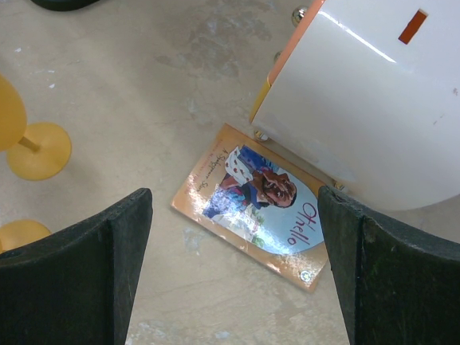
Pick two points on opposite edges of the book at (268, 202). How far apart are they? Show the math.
True size ~ 12.8 cm
Opposite edges: (240, 249), (292, 164)
Size in the image = sqrt((292 - 240)**2 + (249 - 164)**2) = 100 px
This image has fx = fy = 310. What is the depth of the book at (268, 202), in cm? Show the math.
Distance from the camera = focal length * true size / size in the image = 310 * 12.8 / 100 = 39.7 cm
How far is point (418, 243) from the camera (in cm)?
7.8
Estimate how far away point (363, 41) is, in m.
0.204
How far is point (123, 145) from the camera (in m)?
0.399
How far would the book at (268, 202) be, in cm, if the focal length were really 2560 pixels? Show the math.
Distance from the camera = focal length * true size / size in the image = 2560 * 12.8 / 100 = 327.7 cm
